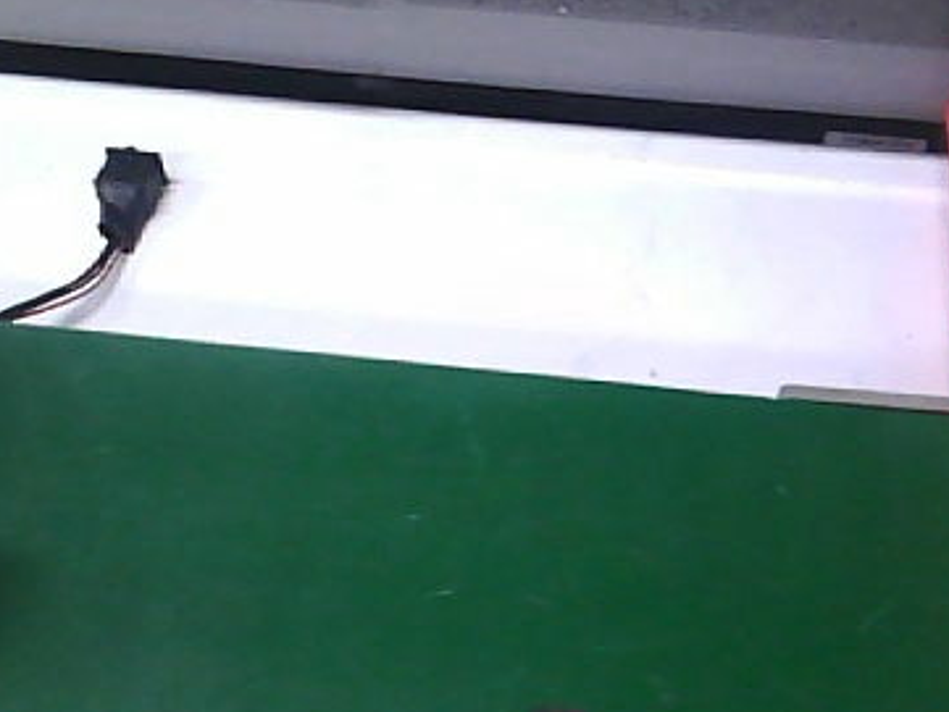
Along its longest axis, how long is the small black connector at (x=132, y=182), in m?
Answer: 0.037 metres
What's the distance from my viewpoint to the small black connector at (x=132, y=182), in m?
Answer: 0.470 metres
